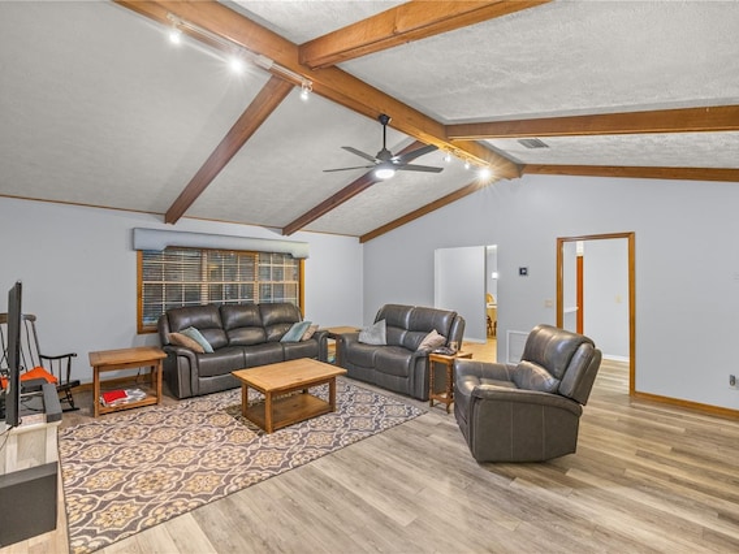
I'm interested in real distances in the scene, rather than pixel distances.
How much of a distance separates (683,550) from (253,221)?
6.03 m

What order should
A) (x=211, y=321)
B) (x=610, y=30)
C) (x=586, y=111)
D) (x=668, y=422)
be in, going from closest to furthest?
(x=610, y=30) → (x=586, y=111) → (x=668, y=422) → (x=211, y=321)

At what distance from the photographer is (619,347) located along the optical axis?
6.35 metres

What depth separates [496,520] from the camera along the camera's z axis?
222 cm

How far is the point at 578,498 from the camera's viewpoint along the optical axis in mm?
2450

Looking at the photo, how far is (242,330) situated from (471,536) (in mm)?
4113

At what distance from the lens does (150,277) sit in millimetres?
5248

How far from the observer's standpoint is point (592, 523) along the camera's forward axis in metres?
2.21

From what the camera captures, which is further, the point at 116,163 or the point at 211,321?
the point at 211,321

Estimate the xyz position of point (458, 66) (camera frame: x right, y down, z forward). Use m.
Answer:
(0.60, -1.42, 2.50)

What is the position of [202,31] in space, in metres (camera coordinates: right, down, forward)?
(-1.02, -1.49, 2.22)

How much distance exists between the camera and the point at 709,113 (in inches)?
103

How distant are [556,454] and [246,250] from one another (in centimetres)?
511

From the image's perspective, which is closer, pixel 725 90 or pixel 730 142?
pixel 725 90

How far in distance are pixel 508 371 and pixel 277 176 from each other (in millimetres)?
3601

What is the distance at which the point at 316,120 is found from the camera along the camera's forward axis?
12.3 feet

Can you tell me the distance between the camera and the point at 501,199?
5908 millimetres

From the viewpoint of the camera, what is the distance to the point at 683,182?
423 centimetres

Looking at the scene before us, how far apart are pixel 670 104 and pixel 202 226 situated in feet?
18.6

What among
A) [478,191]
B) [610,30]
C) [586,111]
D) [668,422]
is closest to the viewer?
[610,30]

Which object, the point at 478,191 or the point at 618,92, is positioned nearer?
the point at 618,92

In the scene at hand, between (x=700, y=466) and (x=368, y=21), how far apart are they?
3.97 metres

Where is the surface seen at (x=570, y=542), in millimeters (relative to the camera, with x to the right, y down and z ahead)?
(1108, 1469, 2051)
